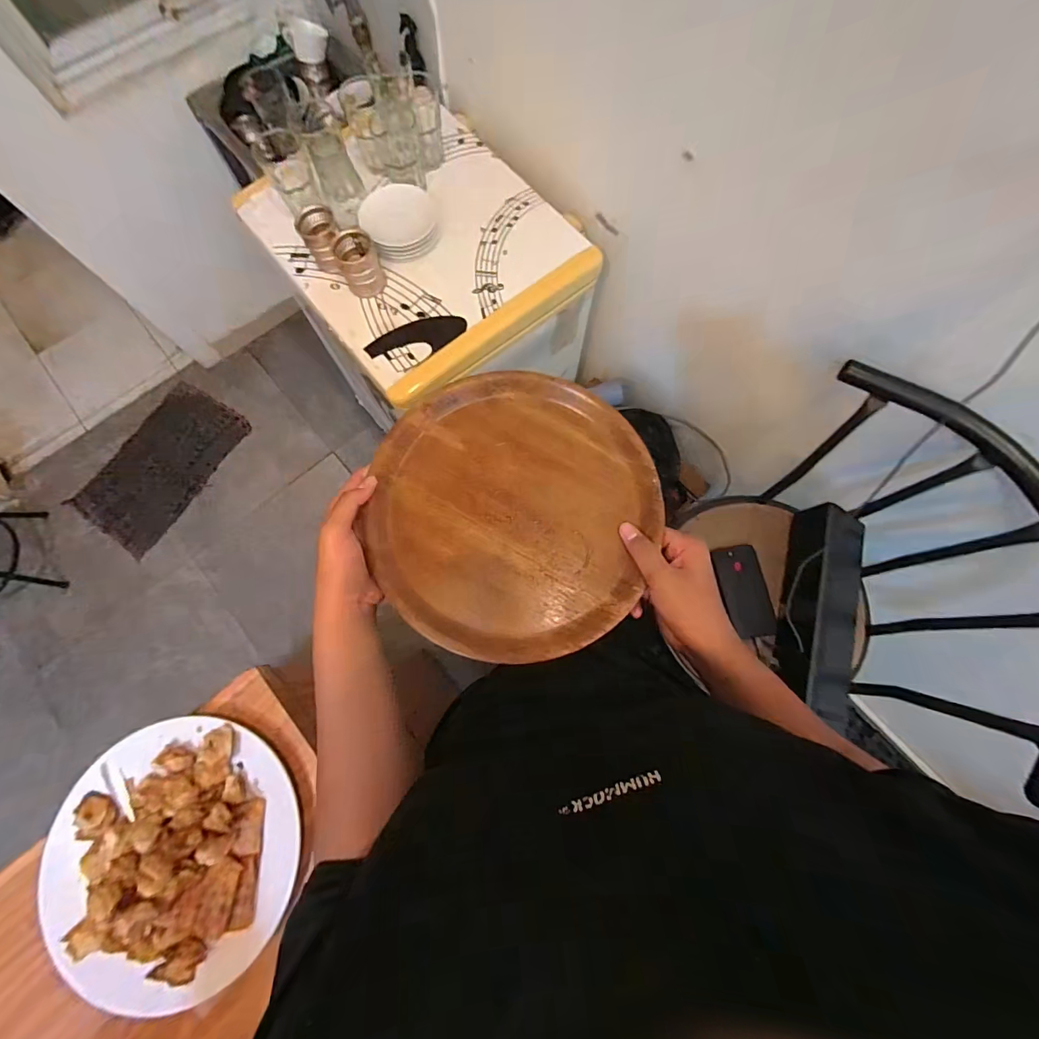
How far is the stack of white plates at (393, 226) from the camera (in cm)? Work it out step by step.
Edges: (358, 222), (438, 222)
Real span parallel to the image plane ~ 15.5 cm
Span in the image = 438 - 358 = 80 px
Focal length ~ 440 px
Depth = focal length * real span / span in the image = 440 * 15.5 / 80 = 85.2 cm
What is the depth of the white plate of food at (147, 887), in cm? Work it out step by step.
Edges: (169, 719), (169, 1016)
Real span parallel to the image plane ~ 28.8 cm
Span in the image = 1016 - 719 = 297 px
Depth = focal length * real span / span in the image = 440 * 28.8 / 297 = 42.7 cm
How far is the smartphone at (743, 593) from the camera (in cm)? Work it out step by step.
Edges: (731, 546), (758, 639)
Real span parallel to the image plane ~ 16.6 cm
Span in the image = sqrt((758 - 731)**2 + (639 - 546)**2) = 97 px
Depth = focal length * real span / span in the image = 440 * 16.6 / 97 = 75.3 cm
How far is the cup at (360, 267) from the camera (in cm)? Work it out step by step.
Edges: (346, 229), (372, 297)
Real span parallel to the image plane ~ 13.8 cm
Span in the image = sqrt((372 - 346)**2 + (297 - 229)**2) = 73 px
Depth = focal length * real span / span in the image = 440 * 13.8 / 73 = 83.2 cm
